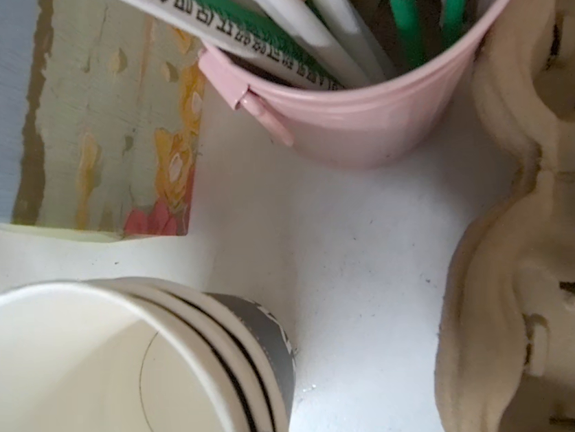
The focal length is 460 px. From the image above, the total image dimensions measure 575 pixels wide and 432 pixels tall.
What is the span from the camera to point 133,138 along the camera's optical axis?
0.179 metres

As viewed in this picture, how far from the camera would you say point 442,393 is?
16.6 cm

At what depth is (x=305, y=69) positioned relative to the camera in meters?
0.150

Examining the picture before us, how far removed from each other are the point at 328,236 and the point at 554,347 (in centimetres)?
9.8

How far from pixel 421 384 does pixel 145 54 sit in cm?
18.0

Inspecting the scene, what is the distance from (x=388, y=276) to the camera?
0.225 metres

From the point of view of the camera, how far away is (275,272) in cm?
23.3

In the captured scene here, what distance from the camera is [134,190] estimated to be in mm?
185

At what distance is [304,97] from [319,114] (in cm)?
1.3

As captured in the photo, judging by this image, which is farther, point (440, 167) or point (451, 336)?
point (440, 167)

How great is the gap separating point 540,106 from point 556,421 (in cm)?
10.6

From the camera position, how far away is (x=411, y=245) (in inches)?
8.84

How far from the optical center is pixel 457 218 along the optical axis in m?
0.223

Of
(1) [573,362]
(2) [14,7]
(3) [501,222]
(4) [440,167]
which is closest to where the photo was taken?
(2) [14,7]

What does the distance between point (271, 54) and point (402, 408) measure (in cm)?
16.1

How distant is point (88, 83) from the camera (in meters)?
0.146

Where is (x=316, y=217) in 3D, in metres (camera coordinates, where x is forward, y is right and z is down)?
(0.232, 0.013, 0.000)

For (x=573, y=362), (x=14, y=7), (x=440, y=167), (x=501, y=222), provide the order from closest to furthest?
(x=14, y=7) < (x=501, y=222) < (x=573, y=362) < (x=440, y=167)

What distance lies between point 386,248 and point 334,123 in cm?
10.1

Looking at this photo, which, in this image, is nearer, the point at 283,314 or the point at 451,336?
the point at 451,336

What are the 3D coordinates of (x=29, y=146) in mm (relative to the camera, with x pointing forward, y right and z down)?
(123, -74, -18)

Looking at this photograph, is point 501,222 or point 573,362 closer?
point 501,222

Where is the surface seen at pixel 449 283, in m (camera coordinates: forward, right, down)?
(0.173, 0.056, 0.022)
